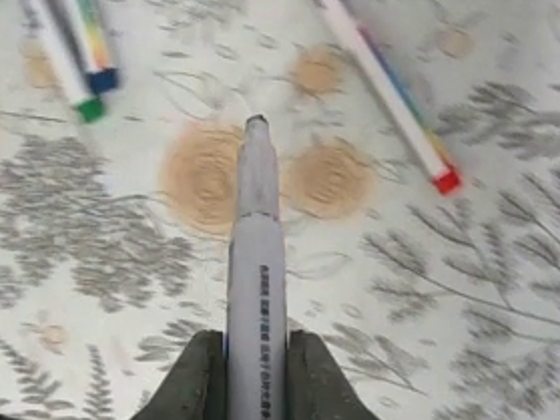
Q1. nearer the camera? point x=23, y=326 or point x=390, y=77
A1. Point x=390, y=77

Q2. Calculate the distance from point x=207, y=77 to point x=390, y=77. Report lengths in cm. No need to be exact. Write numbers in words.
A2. Seven centimetres

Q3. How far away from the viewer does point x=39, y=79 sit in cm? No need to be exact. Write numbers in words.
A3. Thirty-three centimetres

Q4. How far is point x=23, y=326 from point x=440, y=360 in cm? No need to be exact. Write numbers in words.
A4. Sixteen centimetres

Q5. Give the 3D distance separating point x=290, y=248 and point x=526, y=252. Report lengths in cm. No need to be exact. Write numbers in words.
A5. Eight centimetres

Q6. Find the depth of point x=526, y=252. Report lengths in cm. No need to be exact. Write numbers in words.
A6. Thirty-one centimetres

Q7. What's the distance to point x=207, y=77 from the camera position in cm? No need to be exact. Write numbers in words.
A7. Thirty-two centimetres

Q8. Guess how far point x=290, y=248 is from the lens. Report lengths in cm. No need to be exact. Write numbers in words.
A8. Thirty-two centimetres

